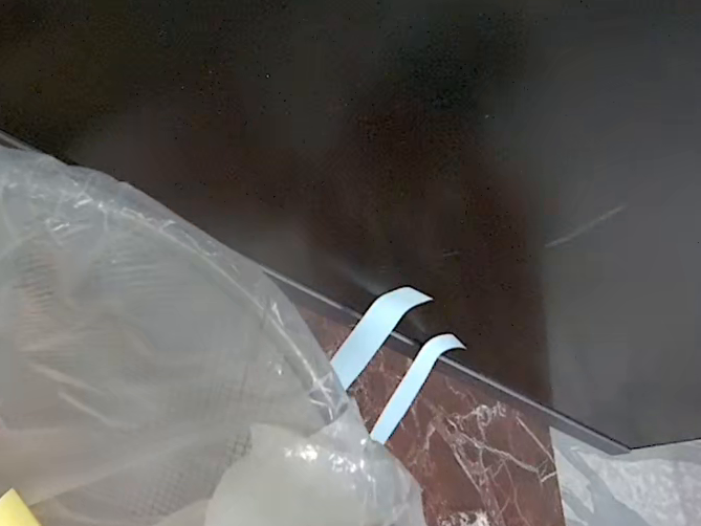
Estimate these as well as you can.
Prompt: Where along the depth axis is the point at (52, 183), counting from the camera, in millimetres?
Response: 162 mm

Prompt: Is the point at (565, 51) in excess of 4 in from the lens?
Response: yep

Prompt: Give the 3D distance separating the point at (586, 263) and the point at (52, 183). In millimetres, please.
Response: 248 mm

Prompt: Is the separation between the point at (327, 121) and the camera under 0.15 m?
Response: nope

